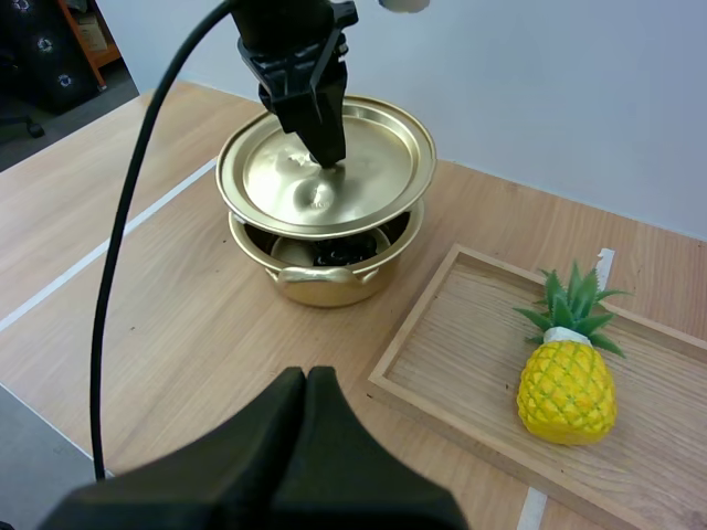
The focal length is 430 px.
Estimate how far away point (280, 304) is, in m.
0.387
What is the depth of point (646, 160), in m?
0.402
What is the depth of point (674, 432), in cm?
29.6
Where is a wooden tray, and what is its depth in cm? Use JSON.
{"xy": [453, 363], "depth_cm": 33.5}
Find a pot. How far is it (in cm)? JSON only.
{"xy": [357, 282], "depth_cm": 32.1}
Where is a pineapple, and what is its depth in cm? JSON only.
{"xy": [566, 400], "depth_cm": 25.6}
